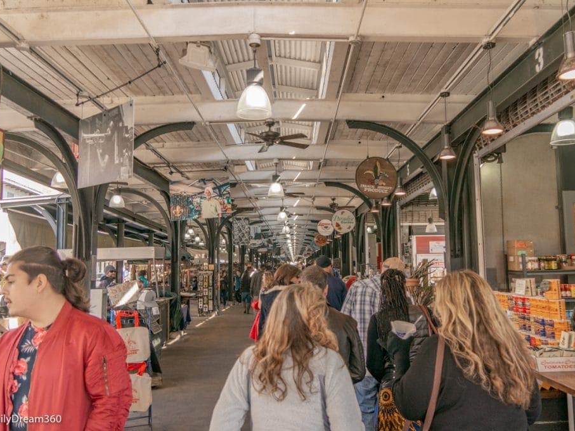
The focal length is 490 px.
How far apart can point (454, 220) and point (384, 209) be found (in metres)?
6.40

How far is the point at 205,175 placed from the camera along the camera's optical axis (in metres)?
13.9

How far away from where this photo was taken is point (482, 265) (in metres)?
7.65

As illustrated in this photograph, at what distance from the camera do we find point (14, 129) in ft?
26.8

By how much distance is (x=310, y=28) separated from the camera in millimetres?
5341

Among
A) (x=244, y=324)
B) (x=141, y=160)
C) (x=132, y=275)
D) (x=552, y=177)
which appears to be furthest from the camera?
(x=132, y=275)

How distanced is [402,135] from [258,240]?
62.3 ft

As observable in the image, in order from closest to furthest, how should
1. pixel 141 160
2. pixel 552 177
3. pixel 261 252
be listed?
pixel 552 177, pixel 141 160, pixel 261 252

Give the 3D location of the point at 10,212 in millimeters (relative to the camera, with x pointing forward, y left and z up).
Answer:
(14308, 7987, 82)

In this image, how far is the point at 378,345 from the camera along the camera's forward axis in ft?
11.9

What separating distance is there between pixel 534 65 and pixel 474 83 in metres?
2.02

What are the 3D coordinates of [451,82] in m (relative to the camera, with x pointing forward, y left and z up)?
(6.77, -2.27, 1.84)

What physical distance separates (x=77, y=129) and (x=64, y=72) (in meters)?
1.39

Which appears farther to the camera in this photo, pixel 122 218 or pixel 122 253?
pixel 122 218

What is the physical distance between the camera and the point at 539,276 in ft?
27.5

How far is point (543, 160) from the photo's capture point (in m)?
8.75

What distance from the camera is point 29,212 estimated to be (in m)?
15.2

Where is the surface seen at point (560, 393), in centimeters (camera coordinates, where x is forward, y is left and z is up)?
(402, -225, -147)

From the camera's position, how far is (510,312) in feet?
17.9

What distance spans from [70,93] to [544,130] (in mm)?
7908

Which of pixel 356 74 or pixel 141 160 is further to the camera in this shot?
pixel 141 160

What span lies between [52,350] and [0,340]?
363mm
